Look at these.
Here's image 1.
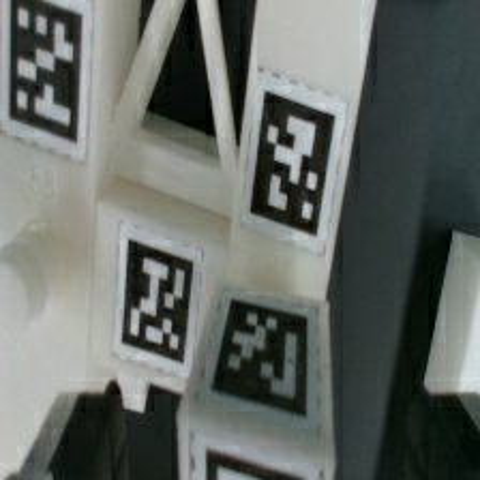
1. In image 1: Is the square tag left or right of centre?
left
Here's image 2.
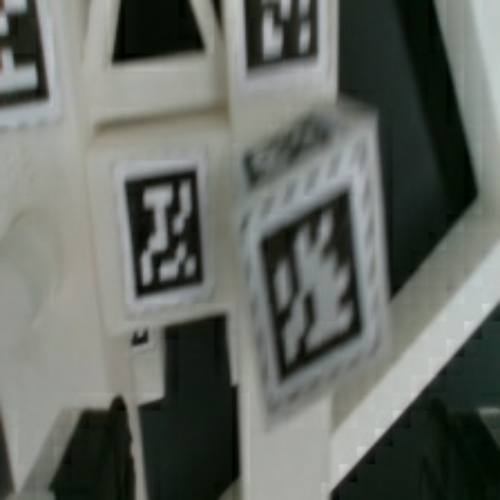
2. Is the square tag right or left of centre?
left
